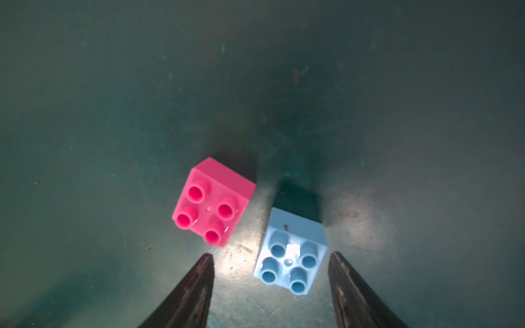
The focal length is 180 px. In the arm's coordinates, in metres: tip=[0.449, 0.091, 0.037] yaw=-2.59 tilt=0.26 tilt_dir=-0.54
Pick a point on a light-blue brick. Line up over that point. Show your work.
Light-blue brick: at (294, 248)
Spot straight below the gripper: (265, 262)
Error right in the image ≈ 0.016 m
Error up in the image ≈ 0.008 m
Image right, in the arm's axes = (cos(yaw), sin(yaw)) = (cos(-2.59), sin(-2.59)) = (-0.852, -0.524)
Image up, in the arm's axes = (-sin(yaw), cos(yaw)) = (0.524, -0.852)
Move = error right × image right + error up × image up = 0.016 × (-0.852, -0.524) + 0.008 × (0.524, -0.852) = (-0.009, -0.015) m
Target = tip + move = (0.449, 0.091) + (-0.009, -0.015) = (0.440, 0.076) m
Distance to move = √((-0.009)² + (-0.015)²) = 0.017 m
Lined up already (within 0.02 m)? 0.017 < 0.02, so yes
